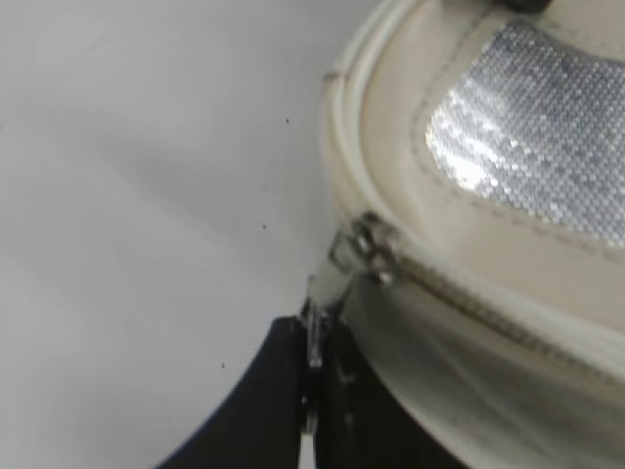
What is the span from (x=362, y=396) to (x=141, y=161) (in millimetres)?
124

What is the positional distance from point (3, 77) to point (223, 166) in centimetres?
8.8

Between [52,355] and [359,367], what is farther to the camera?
[52,355]

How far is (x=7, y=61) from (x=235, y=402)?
172mm

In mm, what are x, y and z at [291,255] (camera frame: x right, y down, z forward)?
(-7, 6, 170)

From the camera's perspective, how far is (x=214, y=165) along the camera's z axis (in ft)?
0.59

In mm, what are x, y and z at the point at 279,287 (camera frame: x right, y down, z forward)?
(-10, 16, 166)

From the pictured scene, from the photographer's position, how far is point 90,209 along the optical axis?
0.569 ft

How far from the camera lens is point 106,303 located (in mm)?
162

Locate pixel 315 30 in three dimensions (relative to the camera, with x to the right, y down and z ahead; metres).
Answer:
(0.001, -0.074, 0.198)

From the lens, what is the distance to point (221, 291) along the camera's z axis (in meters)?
0.17

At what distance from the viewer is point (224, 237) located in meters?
0.17

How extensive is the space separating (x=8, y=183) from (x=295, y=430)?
143mm

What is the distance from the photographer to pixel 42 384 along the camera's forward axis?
0.15m

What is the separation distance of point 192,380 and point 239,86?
0.10m

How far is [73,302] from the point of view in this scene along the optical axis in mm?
163

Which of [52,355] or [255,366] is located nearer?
[255,366]

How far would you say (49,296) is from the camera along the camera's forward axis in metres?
0.16

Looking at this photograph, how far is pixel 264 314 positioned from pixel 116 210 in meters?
0.06

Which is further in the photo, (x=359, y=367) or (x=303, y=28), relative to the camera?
(x=303, y=28)

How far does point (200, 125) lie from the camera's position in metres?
0.18
